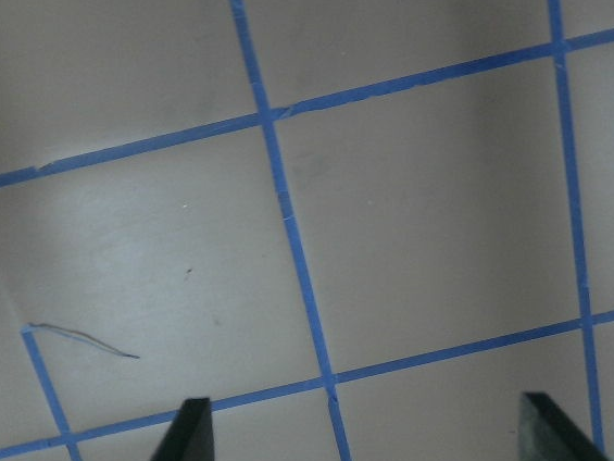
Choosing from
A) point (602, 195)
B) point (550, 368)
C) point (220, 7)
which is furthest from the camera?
point (550, 368)

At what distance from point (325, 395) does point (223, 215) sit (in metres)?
0.190

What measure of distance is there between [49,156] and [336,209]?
236 millimetres

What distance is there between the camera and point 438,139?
1.345 feet

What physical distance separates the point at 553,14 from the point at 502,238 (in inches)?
7.21

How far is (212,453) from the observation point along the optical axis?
14.9 centimetres

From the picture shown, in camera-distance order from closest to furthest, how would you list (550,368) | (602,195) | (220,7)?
(220,7) → (602,195) → (550,368)

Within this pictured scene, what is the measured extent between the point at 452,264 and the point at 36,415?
1.314ft

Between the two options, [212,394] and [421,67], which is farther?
[212,394]

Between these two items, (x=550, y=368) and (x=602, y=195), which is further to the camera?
(x=550, y=368)

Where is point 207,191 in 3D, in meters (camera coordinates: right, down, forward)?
(-0.083, -0.032, 0.421)

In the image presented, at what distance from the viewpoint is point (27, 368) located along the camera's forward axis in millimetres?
460

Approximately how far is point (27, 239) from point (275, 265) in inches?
8.18

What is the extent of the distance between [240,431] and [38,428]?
0.608 feet

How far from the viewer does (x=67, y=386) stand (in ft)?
1.521

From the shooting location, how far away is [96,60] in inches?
15.60

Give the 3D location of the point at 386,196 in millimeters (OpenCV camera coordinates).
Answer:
(67, -29, 421)

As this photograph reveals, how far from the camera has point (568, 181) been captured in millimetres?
418

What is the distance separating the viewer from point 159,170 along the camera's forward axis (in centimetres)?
41.7

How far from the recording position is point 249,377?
1.516 ft

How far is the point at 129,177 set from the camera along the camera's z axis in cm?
41.8

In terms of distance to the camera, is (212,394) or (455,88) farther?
(212,394)

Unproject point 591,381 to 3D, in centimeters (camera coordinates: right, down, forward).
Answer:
(26.5, 14.1, 46.3)
